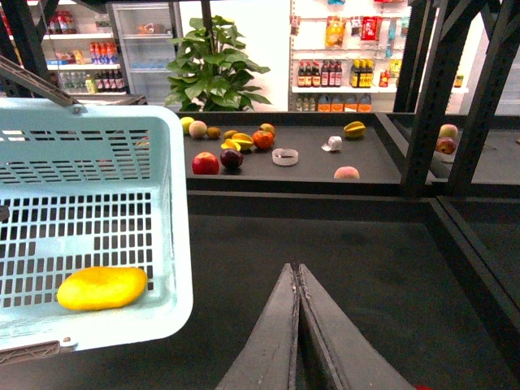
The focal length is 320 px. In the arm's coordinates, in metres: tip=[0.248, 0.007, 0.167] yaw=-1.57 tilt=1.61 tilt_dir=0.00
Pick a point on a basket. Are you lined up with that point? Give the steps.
Basket: pixel (175, 203)
Where the gripper would land if lowered vertically: below the picture
Error right in the picture ≈ -0.112 m
Error up in the picture ≈ 0.258 m
Picture right, in the arm's axes = (cos(yaw), sin(yaw)) = (cos(-1.57), sin(-1.57)) = (0.001, -1.000)
Picture up, in the arm's axes = (-sin(yaw), cos(yaw)) = (1.000, 0.001)
Move = error right · picture right + error up · picture up = -0.112 · (0.001, -1.000) + 0.258 · (1.000, 0.001) = (0.258, 0.112) m
Goal = tip + move = (0.248, 0.007) + (0.258, 0.112) = (0.506, 0.119) m
Distance to move = √(0.258² + 0.112²) = 0.281 m
Lined up (within 0.02 m)? 0.281 ≥ 0.02, so no
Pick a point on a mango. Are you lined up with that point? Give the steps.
Mango: pixel (101, 288)
Where the gripper would land if lowered vertically: below the picture
Error right in the picture ≈ -0.238 m
Error up in the picture ≈ 0.261 m
Picture right, in the arm's axes = (cos(yaw), sin(yaw)) = (cos(-1.57), sin(-1.57)) = (0.001, -1.000)
Picture up, in the arm's axes = (-sin(yaw), cos(yaw)) = (1.000, 0.001)
Move = error right · picture right + error up · picture up = -0.238 · (0.001, -1.000) + 0.261 · (1.000, 0.001) = (0.261, 0.238) m
Goal = tip + move = (0.248, 0.007) + (0.261, 0.238) = (0.509, 0.245) m
Distance to move = √(0.261² + 0.238²) = 0.353 m
Lined up (within 0.02 m)? 0.353 ≥ 0.02, so no
